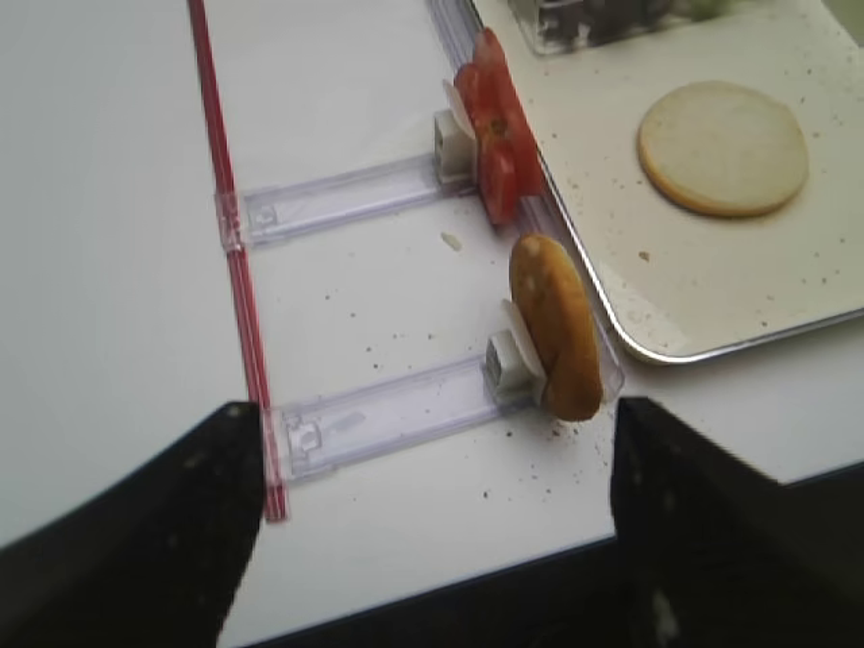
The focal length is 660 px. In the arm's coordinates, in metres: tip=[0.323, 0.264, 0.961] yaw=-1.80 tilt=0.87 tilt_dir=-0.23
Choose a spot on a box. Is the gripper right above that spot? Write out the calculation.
Box: at (596, 22)
Going straight down, the gripper lands at: (435, 569)
Error right in the image ≈ 0.109 m
Error up in the image ≈ 0.329 m
Image right, in the arm's axes = (cos(yaw), sin(yaw)) = (cos(-1.80), sin(-1.80)) = (-0.227, -0.974)
Image up, in the arm's axes = (-sin(yaw), cos(yaw)) = (0.974, -0.227)
Move = error right × image right + error up × image up = 0.109 × (-0.227, -0.974) + 0.329 × (0.974, -0.227) = (0.296, -0.181) m
New position = tip + move = (0.323, 0.264) + (0.296, -0.181) = (0.619, 0.083) m
Length of the move = √(0.296² + (-0.181)²) = 0.347 m
Lined up (within 0.02 m)? 0.347 ≥ 0.02, so no
